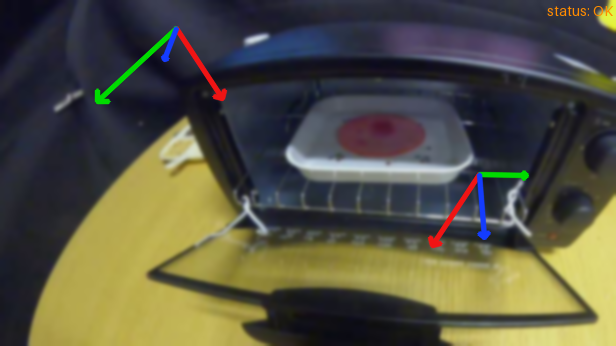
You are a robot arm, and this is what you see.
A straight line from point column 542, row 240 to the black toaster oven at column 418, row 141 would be 14.9 centimetres long.
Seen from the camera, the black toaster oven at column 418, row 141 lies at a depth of 25.7 centimetres.
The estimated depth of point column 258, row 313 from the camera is 21.4 centimetres.
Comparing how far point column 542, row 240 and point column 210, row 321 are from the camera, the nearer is point column 542, row 240.
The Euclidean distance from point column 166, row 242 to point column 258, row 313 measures 16.3 centimetres.
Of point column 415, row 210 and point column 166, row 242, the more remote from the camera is point column 166, row 242.
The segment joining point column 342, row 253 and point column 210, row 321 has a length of 13.7 centimetres.
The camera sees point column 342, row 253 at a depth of 24.3 centimetres.
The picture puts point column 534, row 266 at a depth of 18.6 centimetres.
